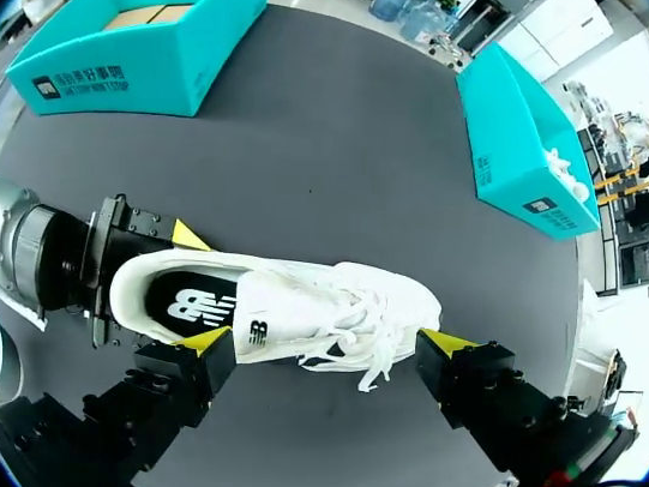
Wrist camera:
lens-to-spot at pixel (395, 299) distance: 0.205m
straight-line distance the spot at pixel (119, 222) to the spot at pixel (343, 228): 0.223m
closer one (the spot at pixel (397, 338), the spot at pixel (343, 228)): the spot at pixel (397, 338)
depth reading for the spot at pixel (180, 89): 0.198m
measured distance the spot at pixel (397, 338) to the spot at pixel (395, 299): 0.035m
